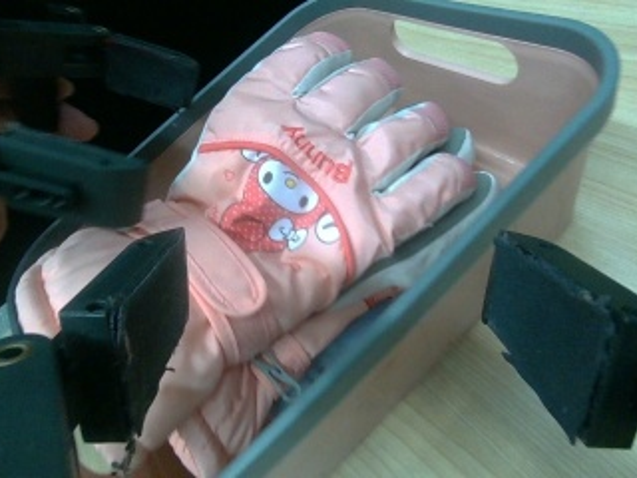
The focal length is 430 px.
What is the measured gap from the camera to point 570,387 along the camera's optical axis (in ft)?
0.239

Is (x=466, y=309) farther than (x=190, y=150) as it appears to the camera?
No

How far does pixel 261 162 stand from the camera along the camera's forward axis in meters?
0.168

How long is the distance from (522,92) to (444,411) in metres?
0.156

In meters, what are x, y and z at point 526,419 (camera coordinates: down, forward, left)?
(0.076, 0.186, -0.087)

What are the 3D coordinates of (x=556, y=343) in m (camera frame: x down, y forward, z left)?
(0.018, 0.075, -0.040)

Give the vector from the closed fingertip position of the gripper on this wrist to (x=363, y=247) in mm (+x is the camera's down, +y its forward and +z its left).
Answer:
(-3, 49, -14)

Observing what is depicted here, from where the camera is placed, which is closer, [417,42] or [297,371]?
[297,371]

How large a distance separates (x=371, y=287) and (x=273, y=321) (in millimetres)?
42

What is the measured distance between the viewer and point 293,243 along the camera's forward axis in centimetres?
16.3

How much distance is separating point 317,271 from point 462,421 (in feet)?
0.327

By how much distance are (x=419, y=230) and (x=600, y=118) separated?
0.072m

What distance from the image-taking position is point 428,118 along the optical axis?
19.5cm

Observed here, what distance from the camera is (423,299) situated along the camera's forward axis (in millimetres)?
141

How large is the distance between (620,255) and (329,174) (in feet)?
0.475

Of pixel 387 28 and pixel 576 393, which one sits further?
pixel 387 28

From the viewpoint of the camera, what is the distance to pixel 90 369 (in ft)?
0.201

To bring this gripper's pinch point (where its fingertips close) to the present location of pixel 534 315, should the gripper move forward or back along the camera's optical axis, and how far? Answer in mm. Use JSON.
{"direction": "back", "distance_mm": 32}

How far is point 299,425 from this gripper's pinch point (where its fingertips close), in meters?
0.056

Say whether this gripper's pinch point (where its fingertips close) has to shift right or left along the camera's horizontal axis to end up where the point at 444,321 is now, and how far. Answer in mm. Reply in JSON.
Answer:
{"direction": "right", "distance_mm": 49}

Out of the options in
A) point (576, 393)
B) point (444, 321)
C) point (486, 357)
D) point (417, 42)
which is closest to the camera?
point (576, 393)

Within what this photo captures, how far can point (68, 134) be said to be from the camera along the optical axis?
19.8 cm

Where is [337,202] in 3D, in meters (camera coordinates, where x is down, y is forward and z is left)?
(-0.014, 0.166, -0.007)

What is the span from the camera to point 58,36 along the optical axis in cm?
16.9

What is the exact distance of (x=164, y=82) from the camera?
0.198 meters

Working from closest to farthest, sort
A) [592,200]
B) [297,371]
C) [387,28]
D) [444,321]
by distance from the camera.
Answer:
[297,371], [444,321], [592,200], [387,28]

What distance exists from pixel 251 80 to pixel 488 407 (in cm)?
17.6
